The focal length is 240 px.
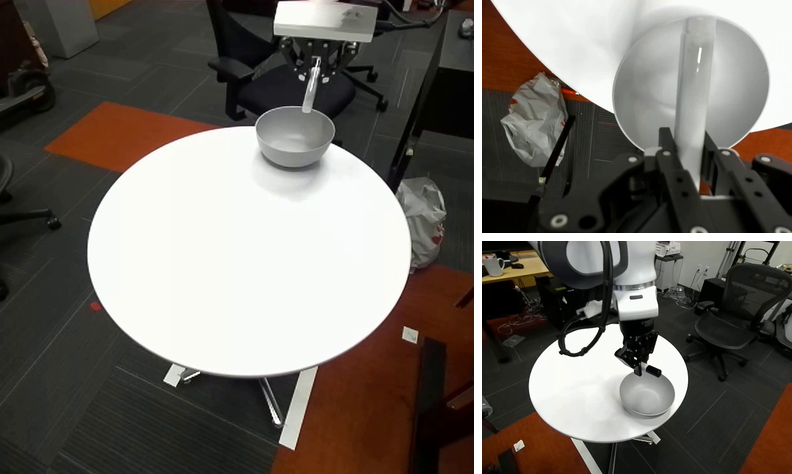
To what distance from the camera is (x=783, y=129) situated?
48.89 inches

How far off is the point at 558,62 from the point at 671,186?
0.845 ft

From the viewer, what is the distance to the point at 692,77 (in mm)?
131

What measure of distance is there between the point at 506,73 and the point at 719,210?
1203mm

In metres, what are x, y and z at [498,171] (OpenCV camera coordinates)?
(-0.814, 0.325, 1.402)

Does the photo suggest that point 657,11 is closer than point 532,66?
Yes

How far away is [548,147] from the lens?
1.050 metres

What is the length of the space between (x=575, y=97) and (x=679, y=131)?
3.552 feet

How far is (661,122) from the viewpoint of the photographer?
313 mm

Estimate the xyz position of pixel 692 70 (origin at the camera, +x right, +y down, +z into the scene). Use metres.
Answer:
(0.030, -0.025, 0.130)

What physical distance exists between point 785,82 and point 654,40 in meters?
0.197

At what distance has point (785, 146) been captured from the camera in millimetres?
1303

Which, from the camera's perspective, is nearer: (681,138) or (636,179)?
(636,179)

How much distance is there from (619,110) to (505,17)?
170 millimetres

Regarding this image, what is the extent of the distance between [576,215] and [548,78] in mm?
1077

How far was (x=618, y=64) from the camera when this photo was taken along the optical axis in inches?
12.11

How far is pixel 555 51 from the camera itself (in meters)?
0.295

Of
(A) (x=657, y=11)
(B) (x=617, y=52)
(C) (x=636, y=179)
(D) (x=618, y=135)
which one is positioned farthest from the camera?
(D) (x=618, y=135)

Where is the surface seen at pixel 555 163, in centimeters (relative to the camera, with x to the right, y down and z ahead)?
(-31.3, 17.9, 90.8)

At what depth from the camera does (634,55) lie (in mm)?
255

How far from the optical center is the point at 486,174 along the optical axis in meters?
1.411

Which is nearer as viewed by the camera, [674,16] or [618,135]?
[674,16]

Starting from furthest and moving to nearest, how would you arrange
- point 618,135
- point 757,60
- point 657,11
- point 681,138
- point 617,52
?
point 618,135 → point 617,52 → point 657,11 → point 757,60 → point 681,138
